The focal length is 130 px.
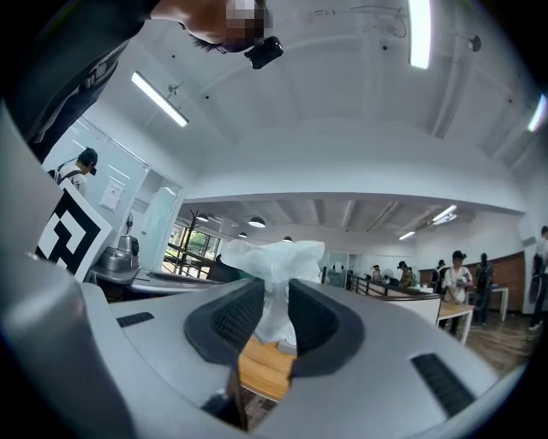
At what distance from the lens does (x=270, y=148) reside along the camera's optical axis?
7.454 feet

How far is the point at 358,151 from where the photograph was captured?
157.9cm

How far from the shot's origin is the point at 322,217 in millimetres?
5215

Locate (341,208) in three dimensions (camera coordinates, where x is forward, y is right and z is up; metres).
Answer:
(4.294, 2.372, 0.276)

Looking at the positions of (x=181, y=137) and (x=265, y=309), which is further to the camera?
(x=181, y=137)

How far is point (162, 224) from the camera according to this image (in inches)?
97.84

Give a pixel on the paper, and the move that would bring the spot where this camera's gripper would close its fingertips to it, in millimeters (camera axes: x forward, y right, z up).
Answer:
[276, 273], offset (-4, 8, 5)

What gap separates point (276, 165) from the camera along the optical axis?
2.047 m

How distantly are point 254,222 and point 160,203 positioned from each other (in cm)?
264.1

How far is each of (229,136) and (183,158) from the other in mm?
1291

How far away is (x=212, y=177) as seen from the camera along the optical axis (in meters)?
2.684

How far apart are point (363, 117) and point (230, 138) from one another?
2829 millimetres

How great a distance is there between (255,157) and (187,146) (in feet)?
6.536

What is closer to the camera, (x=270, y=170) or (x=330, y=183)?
(x=330, y=183)

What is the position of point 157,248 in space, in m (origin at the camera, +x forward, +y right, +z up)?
(2.298, -2.696, -0.727)

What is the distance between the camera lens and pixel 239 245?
0.115 meters

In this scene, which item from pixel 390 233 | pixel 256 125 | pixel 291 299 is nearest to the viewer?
pixel 291 299

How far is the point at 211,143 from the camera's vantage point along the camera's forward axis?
2822 millimetres
